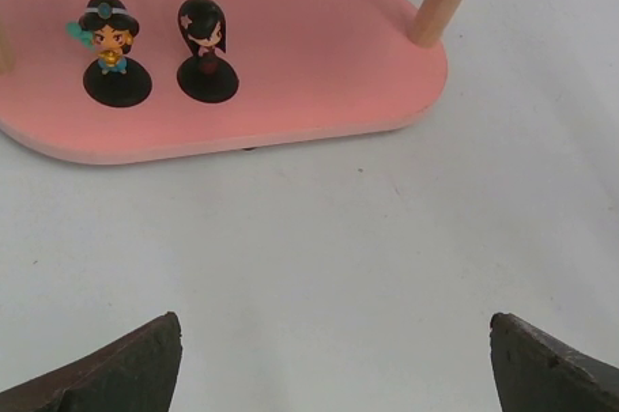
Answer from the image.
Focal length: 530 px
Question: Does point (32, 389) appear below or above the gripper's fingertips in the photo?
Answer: Point (32, 389) appears below the gripper's fingertips in the photo.

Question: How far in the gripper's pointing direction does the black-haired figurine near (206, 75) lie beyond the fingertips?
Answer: Looks like 29.4 cm.

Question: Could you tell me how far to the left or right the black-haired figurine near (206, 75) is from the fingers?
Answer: Best guess: 10.0 cm to the left.

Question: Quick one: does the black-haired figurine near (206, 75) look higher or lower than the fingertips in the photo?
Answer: The black-haired figurine near (206, 75) is higher in the photo.

